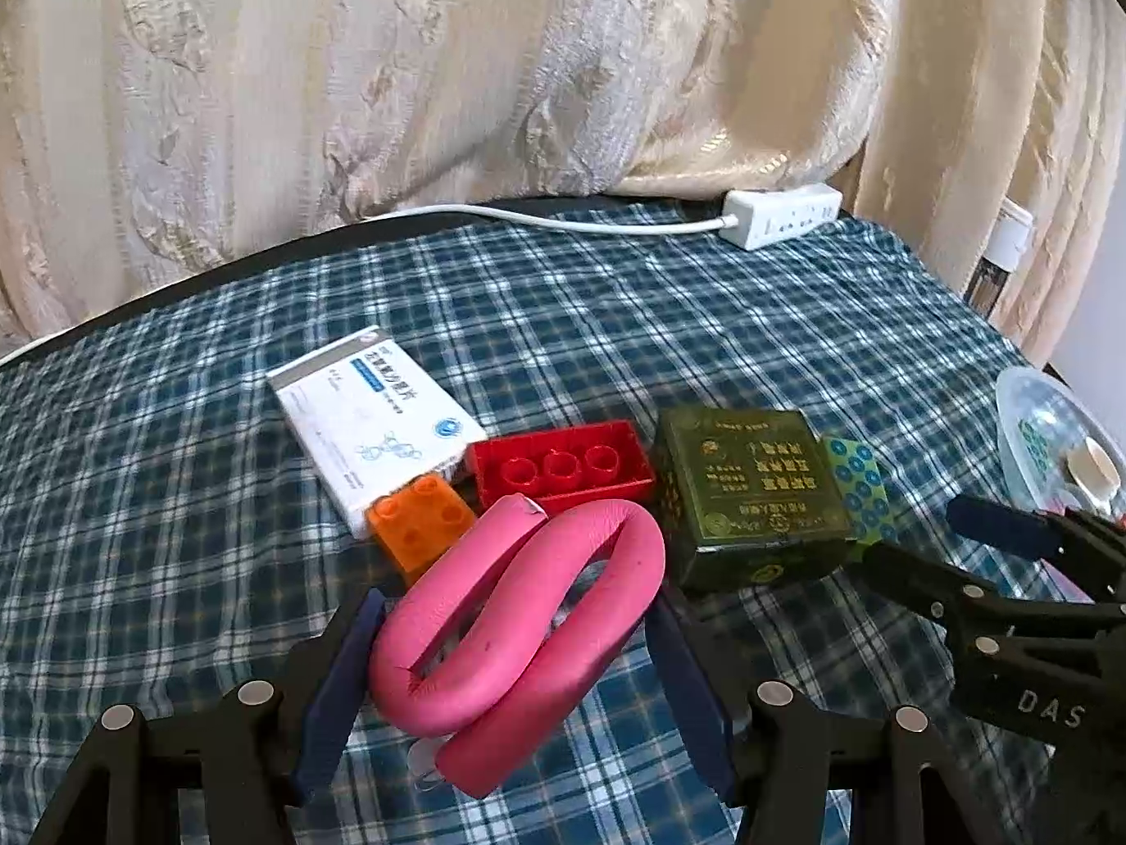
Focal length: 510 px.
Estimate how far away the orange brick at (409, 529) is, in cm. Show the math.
True size ≈ 3.3 cm
Edge pixels: (384, 552), (454, 490)
Size in pixels = √((454 - 384)² + (552 - 490)²) = 94 px
Depth = focal length · true size / size in pixels = 510 · 3.3 / 94 = 17.9 cm
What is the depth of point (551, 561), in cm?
10.7
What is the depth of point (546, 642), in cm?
9.9
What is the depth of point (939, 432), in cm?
22.1
